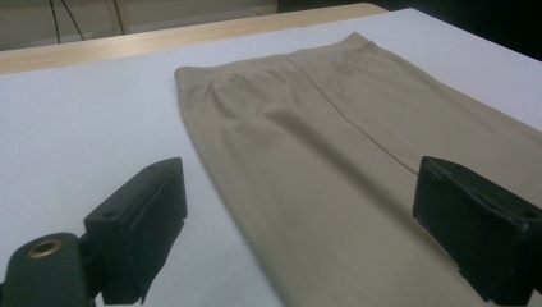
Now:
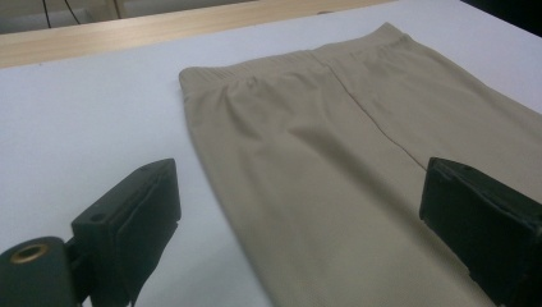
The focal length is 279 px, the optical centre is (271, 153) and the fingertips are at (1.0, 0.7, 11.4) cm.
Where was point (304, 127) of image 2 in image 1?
[275, 110]
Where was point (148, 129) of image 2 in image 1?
[148, 115]
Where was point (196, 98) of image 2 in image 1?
[187, 89]
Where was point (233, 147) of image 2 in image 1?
[218, 126]
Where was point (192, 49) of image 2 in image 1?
[186, 54]
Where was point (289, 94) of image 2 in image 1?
[264, 86]
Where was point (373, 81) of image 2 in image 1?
[337, 77]
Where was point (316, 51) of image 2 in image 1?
[291, 55]
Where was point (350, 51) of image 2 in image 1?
[320, 55]
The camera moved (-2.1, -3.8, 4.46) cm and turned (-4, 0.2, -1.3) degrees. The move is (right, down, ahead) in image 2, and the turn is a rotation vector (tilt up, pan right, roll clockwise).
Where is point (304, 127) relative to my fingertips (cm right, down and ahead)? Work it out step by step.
Same point in image 1: (275, 110)
Lens distortion: small
Without the rotation = (275, 110) rotated by (4, -0.2, 1.3) degrees = (275, 90)
Parallax in y = 90 - 127 = -37 px
Pixels from centre = 90 - 153 = -63 px
Depth = (focal length × move down - pixels from centre × move ahead) / parallax = (279 × (-3.8) - (-63) × 4.46) / (-37) = (-1060.2 - (-280.98)) / (-37) = -779.22 / (-37) = 21.1 cm
Right of the camera = (x - centre x) × depth / focal length = (304 - 271) × 21.1 / 279 = 2.5 cm
Down from the camera = (y - centre y) × depth / focal length = (127 - 153) × 21.1 / 279 = -2.0 cm
Offset = (right, down, depth) - fingertips = (2.5, -2.0, 21.1) - (1.0, 0.7, 11.4) = (1.5, -2.7, 9.7) cm
Would closing now pinch that exact spot? no
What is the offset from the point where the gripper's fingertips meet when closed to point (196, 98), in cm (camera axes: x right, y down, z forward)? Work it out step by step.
Same point in image 1: (187, 89)
Lens distortion: small
Without the rotation = (187, 89) rotated by (4, -0.2, 1.3) degrees = (186, 66)
Parallax in y = 66 - 98 = -32 px
Pixels from centre = 66 - 153 = -87 px
Depth = (focal length × move down - pixels from centre × move ahead) / parallax = (279 × (-3.8) - (-87) × 4.46) / (-32) = (-1060.2 - (-388.02)) / (-32) = -672.18 / (-32) = 21.0 cm
Right of the camera = (x - centre x) × depth / focal length = (196 - 271) × 21.0 / 279 = -5.6 cm
Down from the camera = (y - centre y) × depth / focal length = (98 - 153) × 21.0 / 279 = -4.1 cm
Offset = (right, down, depth) - fingertips = (-5.6, -4.1, 21.0) - (1.0, 0.7, 11.4) = (-6.6, -4.8, 9.6) cm
Would closing now pinch that exact spot? no
